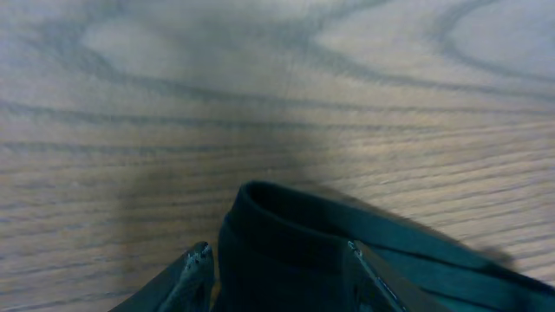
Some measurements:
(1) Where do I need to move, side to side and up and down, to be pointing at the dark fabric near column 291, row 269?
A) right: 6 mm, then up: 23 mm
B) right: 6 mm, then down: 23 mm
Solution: B)
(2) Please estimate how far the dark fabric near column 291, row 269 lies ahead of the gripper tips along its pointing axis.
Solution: 15 mm
